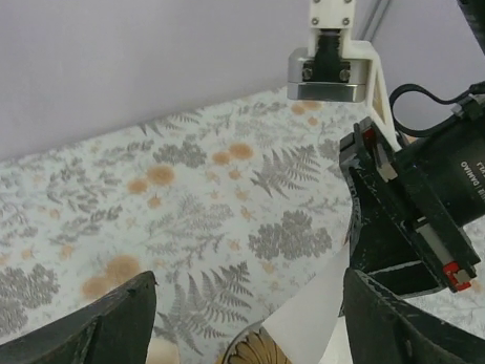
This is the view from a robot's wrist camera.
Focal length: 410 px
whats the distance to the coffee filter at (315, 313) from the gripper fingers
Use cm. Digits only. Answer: 12.6
